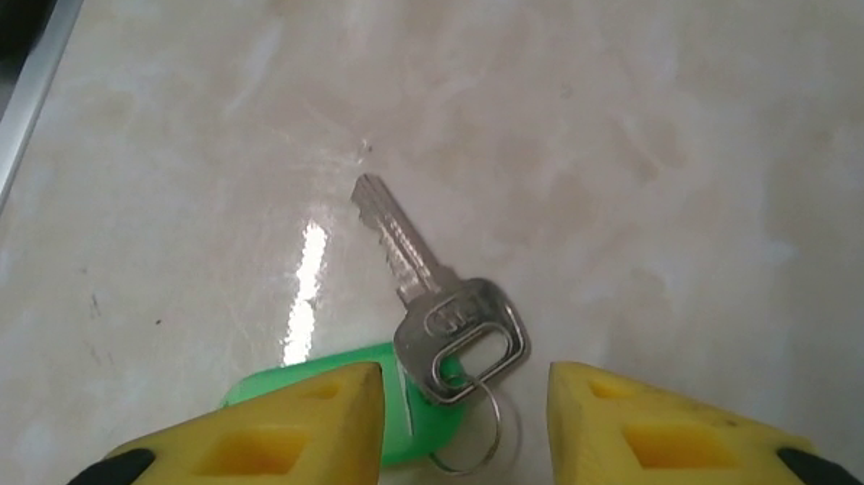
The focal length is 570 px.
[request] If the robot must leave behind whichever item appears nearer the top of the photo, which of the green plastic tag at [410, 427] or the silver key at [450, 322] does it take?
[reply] The green plastic tag
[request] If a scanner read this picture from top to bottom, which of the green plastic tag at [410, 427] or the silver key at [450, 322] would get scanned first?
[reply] The silver key
